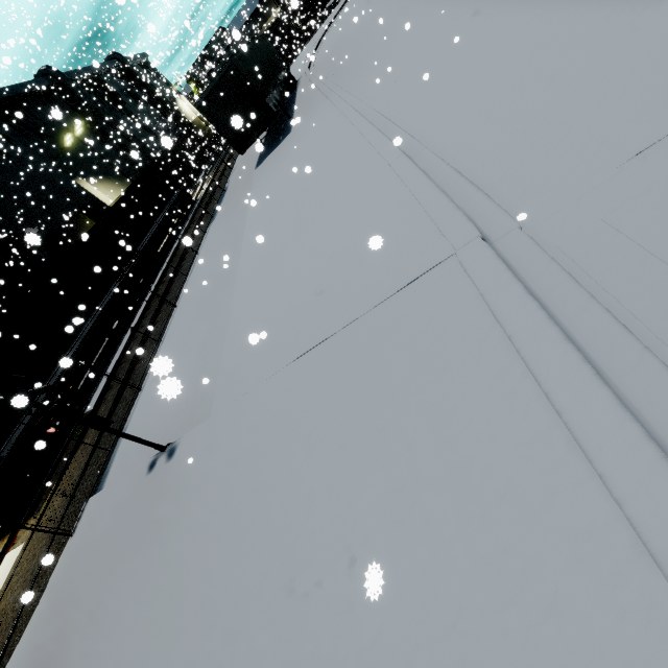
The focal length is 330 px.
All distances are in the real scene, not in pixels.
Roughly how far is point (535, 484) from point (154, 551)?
541 cm

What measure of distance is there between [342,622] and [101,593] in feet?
16.6

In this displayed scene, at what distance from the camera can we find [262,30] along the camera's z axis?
55844 mm

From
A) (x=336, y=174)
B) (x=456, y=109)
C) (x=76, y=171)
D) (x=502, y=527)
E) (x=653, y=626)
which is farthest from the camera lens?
(x=76, y=171)

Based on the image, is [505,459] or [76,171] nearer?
[505,459]

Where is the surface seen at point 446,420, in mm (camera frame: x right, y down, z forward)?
(1029, 790, 3062)

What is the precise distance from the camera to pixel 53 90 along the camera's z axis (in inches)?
1324

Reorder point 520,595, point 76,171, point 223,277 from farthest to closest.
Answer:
point 76,171 > point 223,277 > point 520,595

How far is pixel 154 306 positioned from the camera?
1590 cm

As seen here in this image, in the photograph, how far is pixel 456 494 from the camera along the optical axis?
8.80ft

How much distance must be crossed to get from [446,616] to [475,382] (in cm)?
176

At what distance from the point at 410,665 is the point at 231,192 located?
23.2 metres

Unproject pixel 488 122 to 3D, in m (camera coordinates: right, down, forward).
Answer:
(2.65, -3.62, 5.72)

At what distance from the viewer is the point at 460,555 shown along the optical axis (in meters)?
2.44

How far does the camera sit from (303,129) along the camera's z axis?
48.5ft

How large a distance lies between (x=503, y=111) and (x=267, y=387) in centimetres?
604

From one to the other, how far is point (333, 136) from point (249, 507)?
1096 centimetres

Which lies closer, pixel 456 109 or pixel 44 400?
pixel 456 109

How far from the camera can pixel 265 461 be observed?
4441mm

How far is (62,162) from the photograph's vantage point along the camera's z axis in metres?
30.3

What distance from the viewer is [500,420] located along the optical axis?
9.04ft

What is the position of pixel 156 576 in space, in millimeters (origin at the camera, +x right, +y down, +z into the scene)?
(-2510, 3423, 4711)

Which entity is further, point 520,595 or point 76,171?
point 76,171
